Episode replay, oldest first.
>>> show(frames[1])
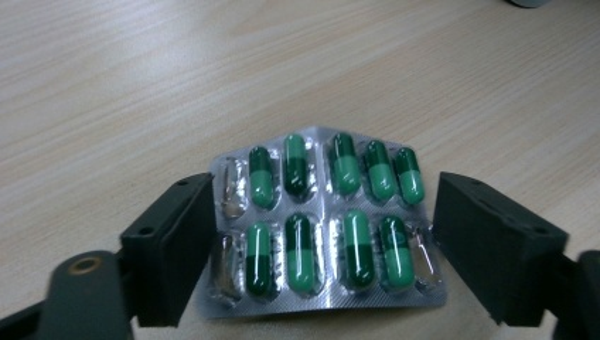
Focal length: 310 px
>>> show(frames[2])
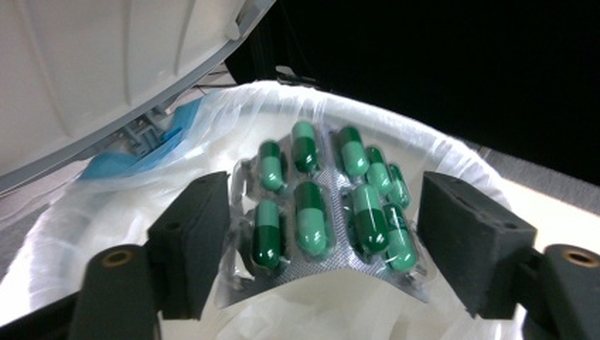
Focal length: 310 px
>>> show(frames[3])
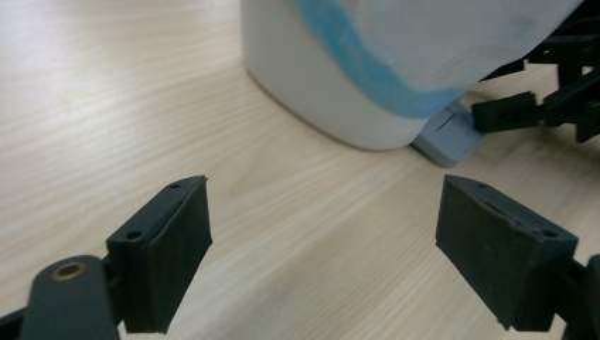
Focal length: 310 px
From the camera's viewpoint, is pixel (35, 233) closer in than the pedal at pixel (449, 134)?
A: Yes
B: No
A
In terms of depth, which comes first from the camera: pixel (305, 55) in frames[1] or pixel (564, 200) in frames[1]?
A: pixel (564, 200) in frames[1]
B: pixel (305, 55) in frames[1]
A
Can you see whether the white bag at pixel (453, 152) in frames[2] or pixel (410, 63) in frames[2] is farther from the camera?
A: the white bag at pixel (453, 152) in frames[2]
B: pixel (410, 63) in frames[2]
B
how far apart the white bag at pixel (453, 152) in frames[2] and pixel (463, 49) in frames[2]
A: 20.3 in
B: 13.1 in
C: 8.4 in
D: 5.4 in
A
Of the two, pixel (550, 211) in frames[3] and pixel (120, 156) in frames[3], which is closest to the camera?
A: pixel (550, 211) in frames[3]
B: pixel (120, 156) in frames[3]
B
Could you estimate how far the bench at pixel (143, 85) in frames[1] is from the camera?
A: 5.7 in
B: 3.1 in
A
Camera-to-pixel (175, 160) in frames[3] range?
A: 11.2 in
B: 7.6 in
B
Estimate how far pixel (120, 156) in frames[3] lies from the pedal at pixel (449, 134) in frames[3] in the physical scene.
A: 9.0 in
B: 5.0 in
A
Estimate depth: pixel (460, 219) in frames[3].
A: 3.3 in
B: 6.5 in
A
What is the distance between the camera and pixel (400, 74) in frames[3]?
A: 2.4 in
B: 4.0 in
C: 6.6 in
C
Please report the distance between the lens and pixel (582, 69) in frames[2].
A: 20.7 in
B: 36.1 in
A
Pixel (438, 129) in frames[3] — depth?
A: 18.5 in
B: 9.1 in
B
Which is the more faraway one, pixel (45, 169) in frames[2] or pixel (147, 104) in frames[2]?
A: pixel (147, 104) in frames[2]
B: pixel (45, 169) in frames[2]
A
